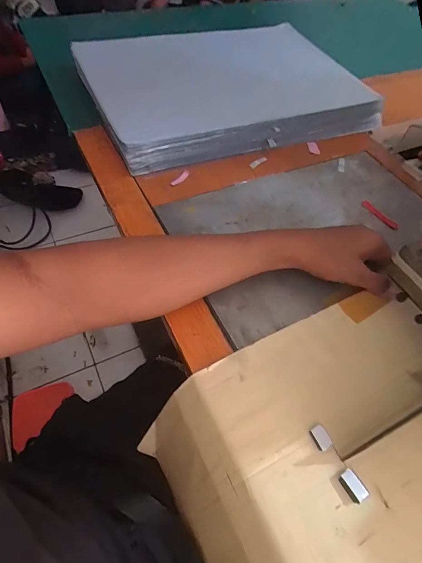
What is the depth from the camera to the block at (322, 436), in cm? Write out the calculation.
Opposite edges: (314, 426), (328, 450)
Real size parallel to the image plane ≈ 2.5 cm
Apparent size = sqrt((328 - 314)^2 + (450 - 426)^2) = 28 px
Focal length ≈ 350 px
Depth = focal length * real size / apparent size = 350 * 2.5 / 28 = 31.2 cm
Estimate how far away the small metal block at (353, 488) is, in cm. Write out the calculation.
Opposite edges: (342, 471), (363, 501)
Real size parallel to the image plane ≈ 3.0 cm
Apparent size = sqrt((363 - 342)^2 + (501 - 471)^2) = 37 px
Depth = focal length * real size / apparent size = 350 * 3.0 / 37 = 28.4 cm
